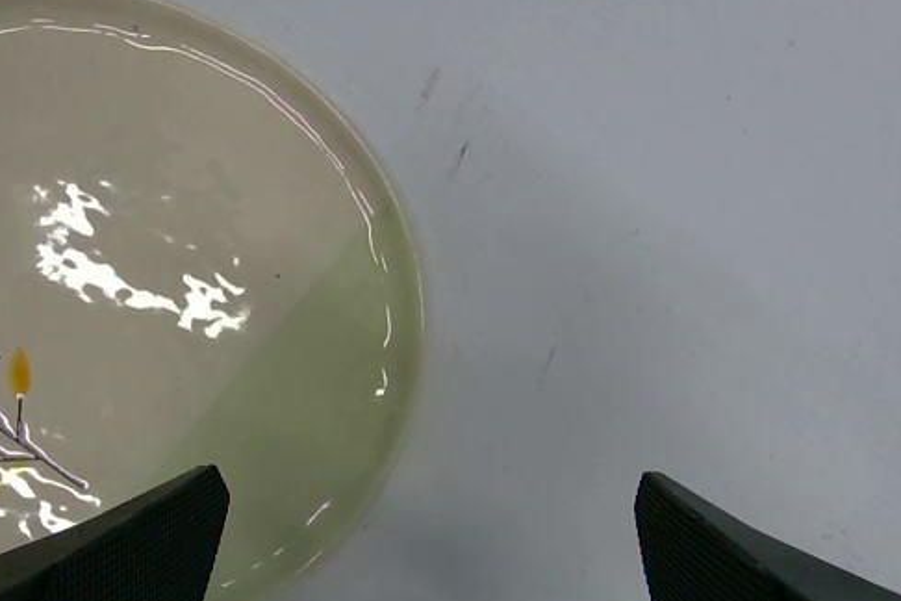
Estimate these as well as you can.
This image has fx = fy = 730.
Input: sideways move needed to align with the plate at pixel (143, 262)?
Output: Left by 0.100 m
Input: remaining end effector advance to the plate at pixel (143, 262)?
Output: 0.106 m
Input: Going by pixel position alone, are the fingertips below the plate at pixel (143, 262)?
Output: Yes
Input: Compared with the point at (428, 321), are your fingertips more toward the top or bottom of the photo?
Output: Bottom
